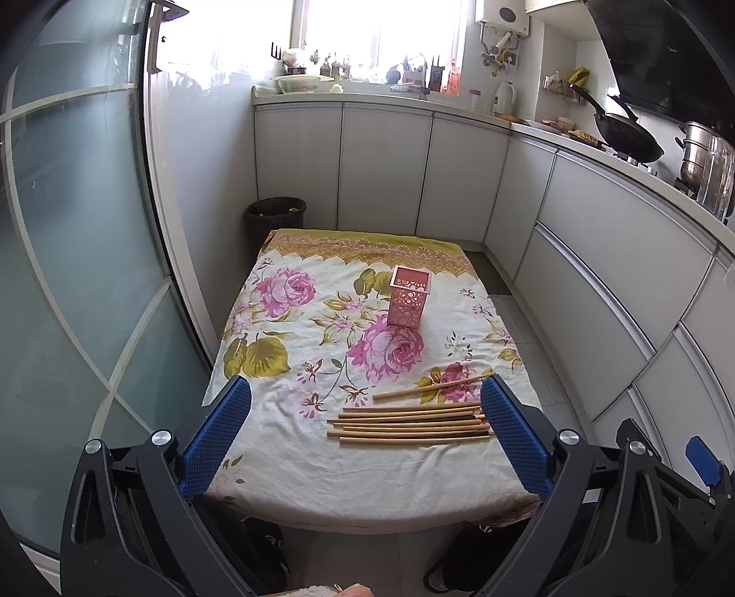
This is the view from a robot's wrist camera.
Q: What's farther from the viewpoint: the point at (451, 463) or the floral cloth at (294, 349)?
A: the floral cloth at (294, 349)
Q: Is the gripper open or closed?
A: The gripper is open, with its blue pads spread wide apart.
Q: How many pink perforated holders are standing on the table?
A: There is one pink perforated holder on the table.
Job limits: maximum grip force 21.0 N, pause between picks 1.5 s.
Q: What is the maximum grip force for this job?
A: The maximum grip force is 21.0 N.
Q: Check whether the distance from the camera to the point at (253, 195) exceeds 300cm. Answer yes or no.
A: no
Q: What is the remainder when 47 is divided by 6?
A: The remainder is 5.
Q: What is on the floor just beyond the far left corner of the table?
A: It is a black waste bin.
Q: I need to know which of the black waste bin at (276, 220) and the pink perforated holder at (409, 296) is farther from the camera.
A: the black waste bin
